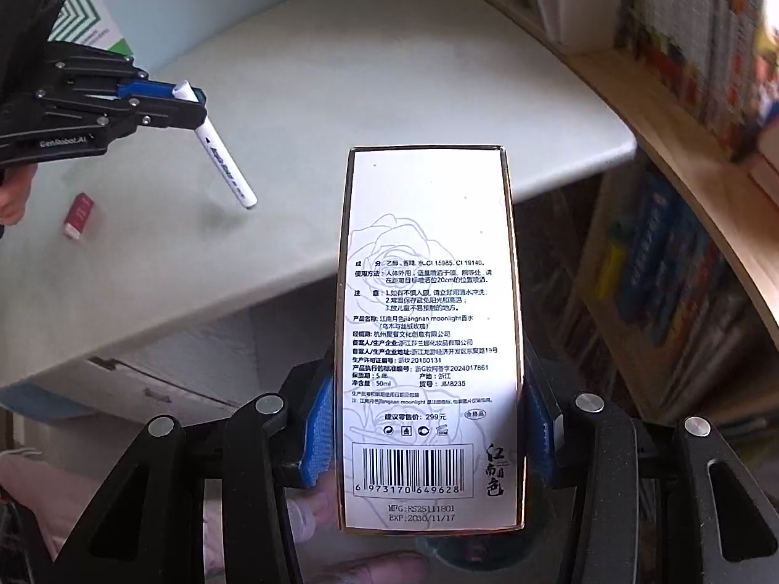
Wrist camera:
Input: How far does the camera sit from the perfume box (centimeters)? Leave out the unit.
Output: 9.1
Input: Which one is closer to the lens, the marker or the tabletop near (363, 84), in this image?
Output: marker
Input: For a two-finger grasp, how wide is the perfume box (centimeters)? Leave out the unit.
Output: 4.6
